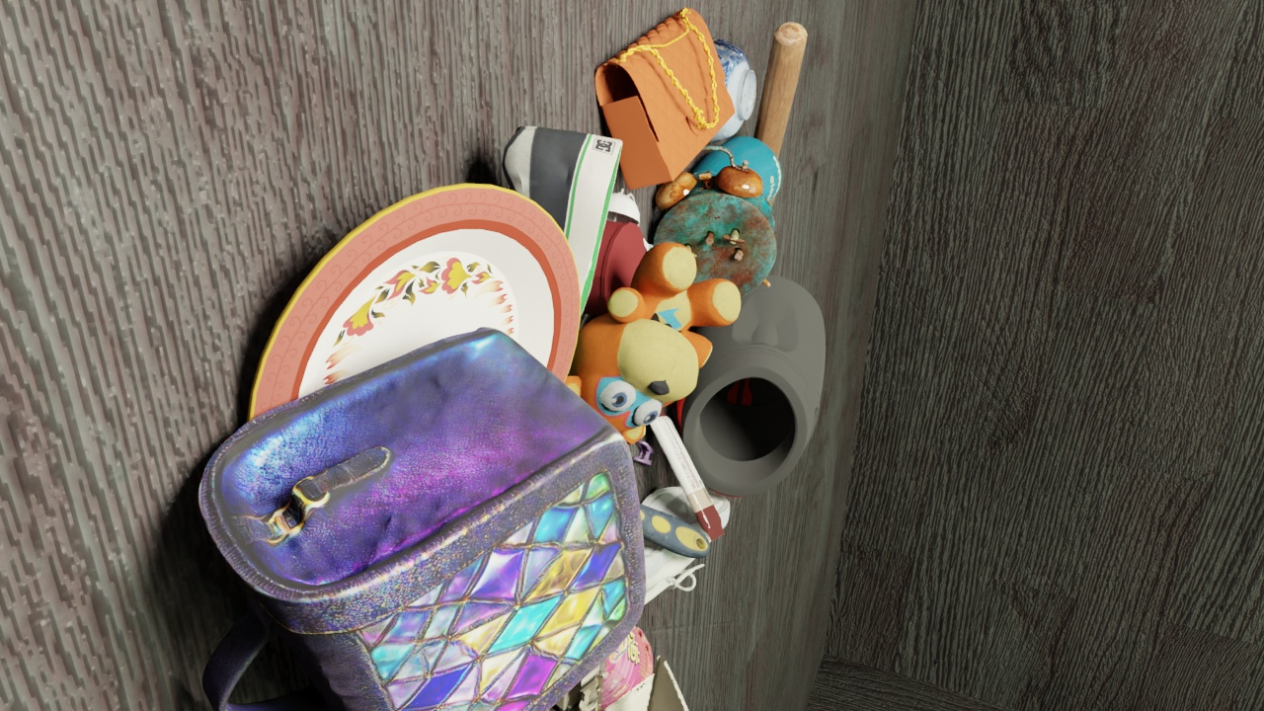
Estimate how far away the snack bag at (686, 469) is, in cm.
100.4
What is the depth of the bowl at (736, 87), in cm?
99.1
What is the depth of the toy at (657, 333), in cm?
71.9
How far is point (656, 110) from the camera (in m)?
0.772
